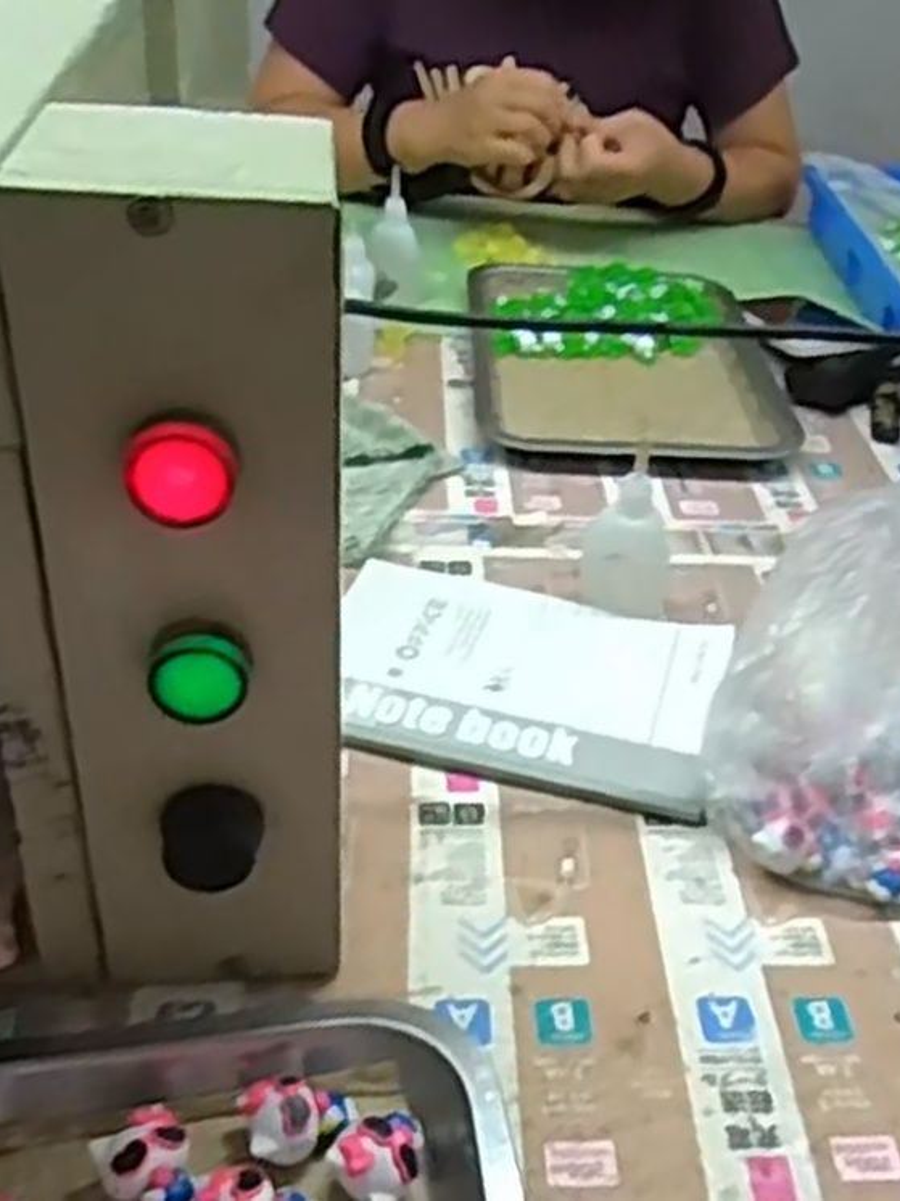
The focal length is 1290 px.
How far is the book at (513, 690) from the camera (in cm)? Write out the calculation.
Edges: (340, 653), (705, 725)
Actual span ≈ 17.7 cm
Span in pixels = √((705 - 340)² + (725 - 653)²) = 372 px
Depth = focal length · actual span / span in pixels = 1290 · 17.7 / 372 = 61.4 cm
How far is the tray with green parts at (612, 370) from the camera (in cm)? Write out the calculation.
Edges: (474, 378), (786, 390)
Actual span ≈ 22.5 cm
Span in pixels = √((786 - 474)² + (390 - 378)²) = 312 px
Depth = focal length · actual span / span in pixels = 1290 · 22.5 / 312 = 93.0 cm
